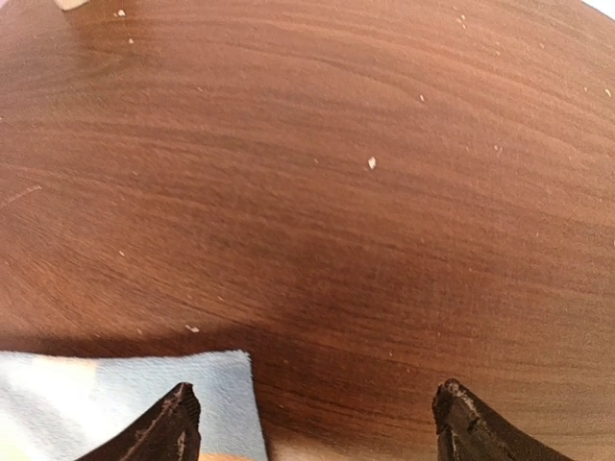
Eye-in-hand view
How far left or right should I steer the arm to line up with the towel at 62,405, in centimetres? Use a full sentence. With respect to the gripper tips, the lateral displacement of the towel at 62,405 is 12.0 cm left.
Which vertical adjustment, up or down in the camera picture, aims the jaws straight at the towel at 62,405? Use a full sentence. The gripper, to aim squarely at the towel at 62,405, must move in the image down.
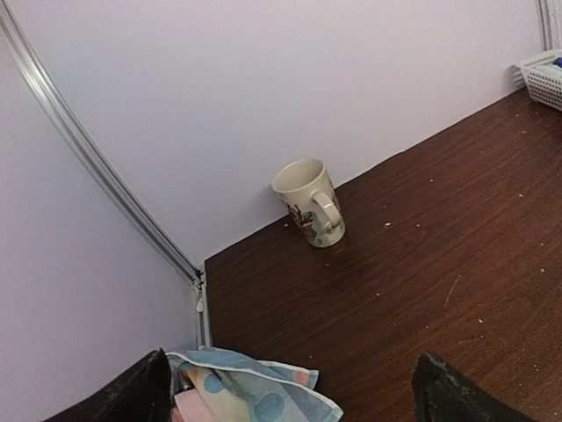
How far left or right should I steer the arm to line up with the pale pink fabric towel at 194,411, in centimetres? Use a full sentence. With respect to the gripper tips, the lateral displacement of the pale pink fabric towel at 194,411 is 12.8 cm left.
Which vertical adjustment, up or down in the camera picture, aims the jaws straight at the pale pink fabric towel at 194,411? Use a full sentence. The gripper, to aim squarely at the pale pink fabric towel at 194,411, must move in the image down.
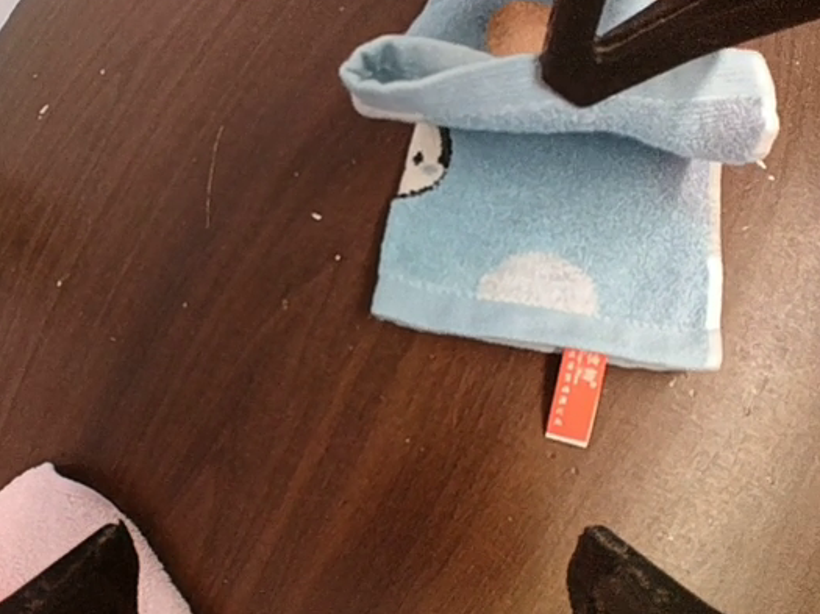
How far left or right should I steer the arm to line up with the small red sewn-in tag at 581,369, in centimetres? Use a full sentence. With respect to the gripper tips, the lateral displacement of the small red sewn-in tag at 581,369 is 7.8 cm right.
